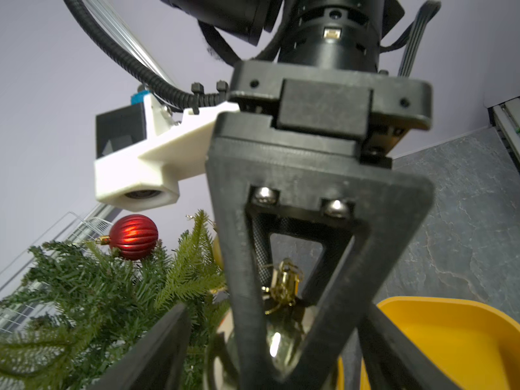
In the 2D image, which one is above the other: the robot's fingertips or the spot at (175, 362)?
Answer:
In the 2D image, the robot's fingertips are above the spot at (175, 362).
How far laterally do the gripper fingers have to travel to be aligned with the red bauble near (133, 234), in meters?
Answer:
Roughly 0.173 meters to the left for the red bauble near (133, 234).
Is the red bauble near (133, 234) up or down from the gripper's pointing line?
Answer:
To aim directly at the red bauble near (133, 234), the end effector must shift, in its own frame, down.
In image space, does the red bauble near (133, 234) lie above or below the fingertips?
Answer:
In the photo, the red bauble near (133, 234) is above the fingertips.
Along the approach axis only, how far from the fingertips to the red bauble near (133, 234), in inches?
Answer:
Approximately 6.4 inches.
